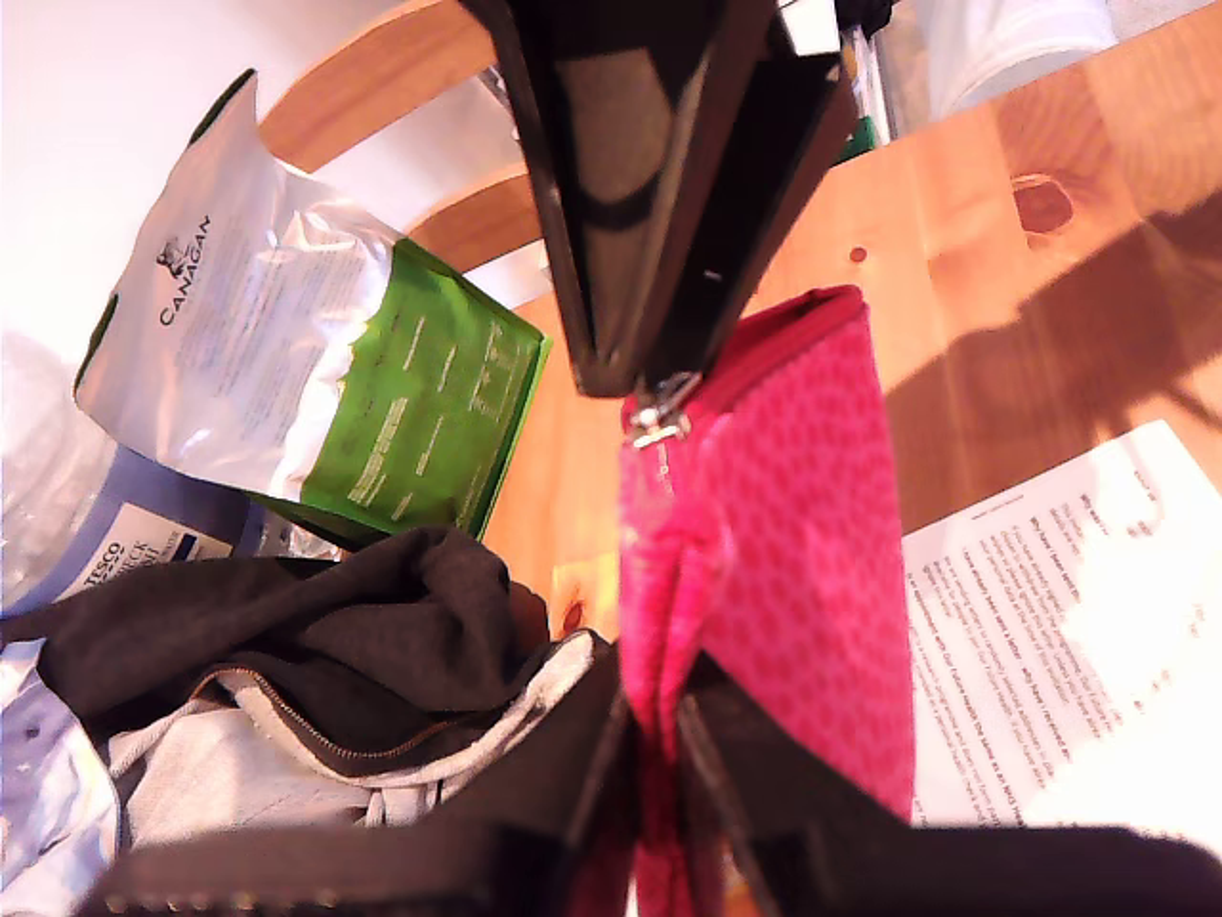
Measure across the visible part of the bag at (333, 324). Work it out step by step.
Physical size ≈ 24.4 cm
Opposite edges: (138, 236), (526, 411)
Size in the image = √((526 - 138)² + (411 - 236)²) = 426 px
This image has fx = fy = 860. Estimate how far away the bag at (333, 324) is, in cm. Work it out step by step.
Depth = focal length · physical size / size in the image = 860 · 24.4 / 426 = 49.3 cm
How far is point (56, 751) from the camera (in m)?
0.426
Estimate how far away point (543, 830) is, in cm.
7.5
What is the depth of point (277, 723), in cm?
42.8
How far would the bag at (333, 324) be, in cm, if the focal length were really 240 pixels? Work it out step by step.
Depth = focal length · physical size / size in the image = 240 · 24.4 / 426 = 13.7 cm
